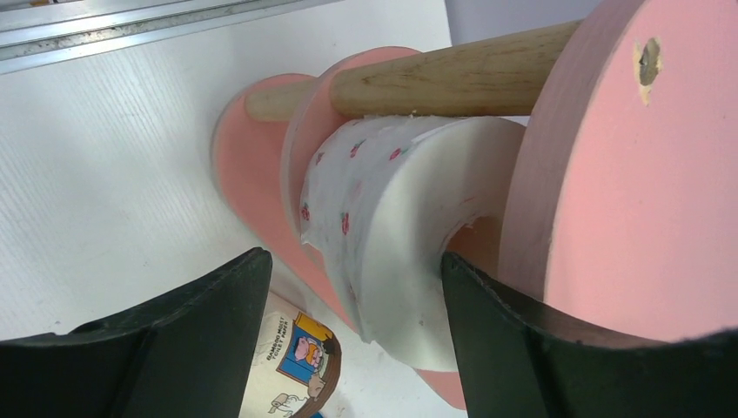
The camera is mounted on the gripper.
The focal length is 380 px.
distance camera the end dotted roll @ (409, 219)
14.1 centimeters
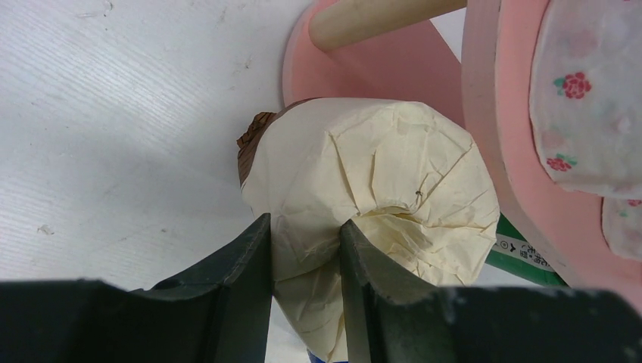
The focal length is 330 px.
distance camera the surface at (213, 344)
6.6 centimeters
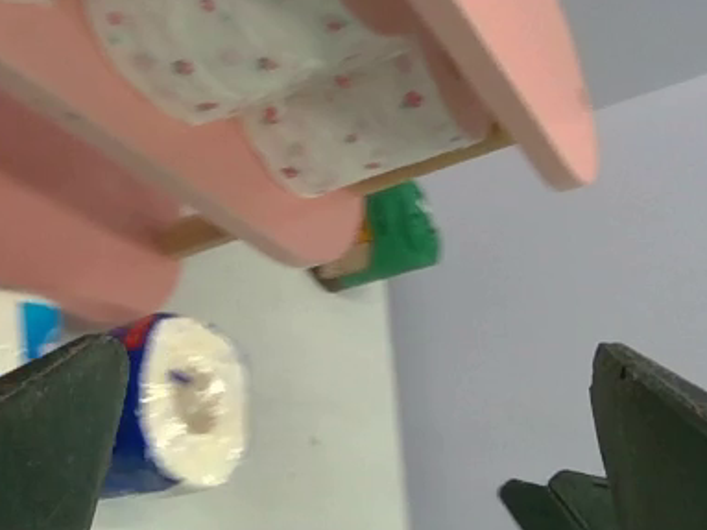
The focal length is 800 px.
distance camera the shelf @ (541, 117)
36.7 centimeters
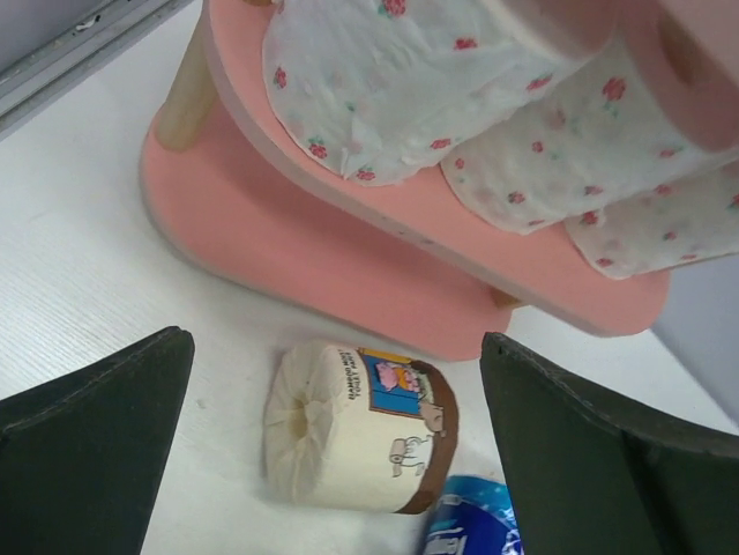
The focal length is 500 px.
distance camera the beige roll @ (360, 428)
32.6 centimeters
